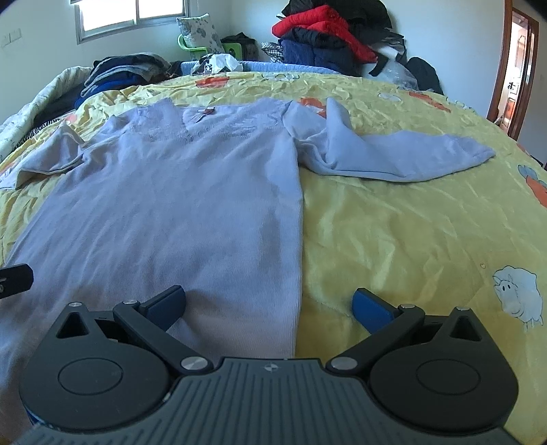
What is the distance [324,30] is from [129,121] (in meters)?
1.369

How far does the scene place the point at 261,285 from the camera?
149 millimetres

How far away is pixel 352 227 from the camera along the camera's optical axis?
0.607ft

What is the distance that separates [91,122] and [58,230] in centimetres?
36.8

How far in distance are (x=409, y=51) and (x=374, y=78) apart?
58.9cm

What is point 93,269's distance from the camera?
153mm

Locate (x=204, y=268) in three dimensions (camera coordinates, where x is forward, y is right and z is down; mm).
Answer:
(158, -42, 25)

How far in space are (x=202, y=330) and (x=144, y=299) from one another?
4.5 centimetres

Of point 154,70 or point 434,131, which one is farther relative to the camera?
point 154,70

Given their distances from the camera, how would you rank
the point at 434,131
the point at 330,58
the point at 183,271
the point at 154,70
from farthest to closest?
the point at 330,58, the point at 154,70, the point at 434,131, the point at 183,271

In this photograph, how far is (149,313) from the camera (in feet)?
0.291

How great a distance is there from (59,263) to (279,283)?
0.180 metres

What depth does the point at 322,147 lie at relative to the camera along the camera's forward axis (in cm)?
25.7

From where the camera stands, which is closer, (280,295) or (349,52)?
(280,295)

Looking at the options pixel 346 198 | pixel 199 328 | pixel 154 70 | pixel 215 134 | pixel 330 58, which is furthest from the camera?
pixel 330 58

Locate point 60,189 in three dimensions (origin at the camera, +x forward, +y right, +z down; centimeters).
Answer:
(22.4, -25.0, -4.7)

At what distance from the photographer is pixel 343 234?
0.180 m

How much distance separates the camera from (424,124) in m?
0.378

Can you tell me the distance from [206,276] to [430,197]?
218 mm

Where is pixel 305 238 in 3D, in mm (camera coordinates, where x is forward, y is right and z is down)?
(179, 25, 6)

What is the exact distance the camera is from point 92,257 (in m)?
0.161

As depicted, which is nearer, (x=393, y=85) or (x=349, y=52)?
(x=393, y=85)

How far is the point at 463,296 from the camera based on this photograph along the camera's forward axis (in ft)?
0.449
